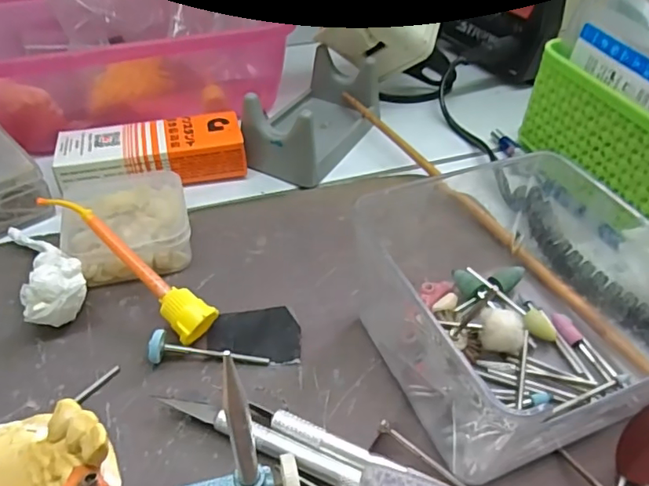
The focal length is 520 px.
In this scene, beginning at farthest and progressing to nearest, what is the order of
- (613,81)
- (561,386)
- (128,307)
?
(613,81), (128,307), (561,386)

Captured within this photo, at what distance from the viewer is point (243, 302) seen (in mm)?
231

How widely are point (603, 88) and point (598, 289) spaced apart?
0.344 feet

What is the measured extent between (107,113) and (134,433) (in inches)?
8.15

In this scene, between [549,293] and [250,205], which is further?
[250,205]

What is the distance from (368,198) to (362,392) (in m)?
0.119

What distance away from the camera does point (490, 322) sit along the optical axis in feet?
0.676

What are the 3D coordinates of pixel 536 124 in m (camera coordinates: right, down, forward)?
(0.128, -0.072, 0.317)

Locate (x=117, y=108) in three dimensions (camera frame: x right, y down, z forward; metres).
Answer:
(-0.127, -0.083, 0.322)

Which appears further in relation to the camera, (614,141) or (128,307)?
(614,141)

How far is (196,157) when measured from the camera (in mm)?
285

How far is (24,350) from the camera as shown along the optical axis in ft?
0.689

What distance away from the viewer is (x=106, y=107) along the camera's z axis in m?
0.319

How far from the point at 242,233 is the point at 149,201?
4.8cm

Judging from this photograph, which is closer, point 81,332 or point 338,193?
point 81,332

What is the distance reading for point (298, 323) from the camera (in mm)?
224

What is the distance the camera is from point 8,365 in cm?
20.5

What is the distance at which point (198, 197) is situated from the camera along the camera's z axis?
11.18 inches

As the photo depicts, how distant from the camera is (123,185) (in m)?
0.259

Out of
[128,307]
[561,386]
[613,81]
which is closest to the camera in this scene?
[561,386]

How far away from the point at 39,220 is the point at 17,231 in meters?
0.016

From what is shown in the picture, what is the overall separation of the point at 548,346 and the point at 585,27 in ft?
0.582

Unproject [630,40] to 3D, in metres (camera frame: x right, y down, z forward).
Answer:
(0.150, -0.099, 0.257)
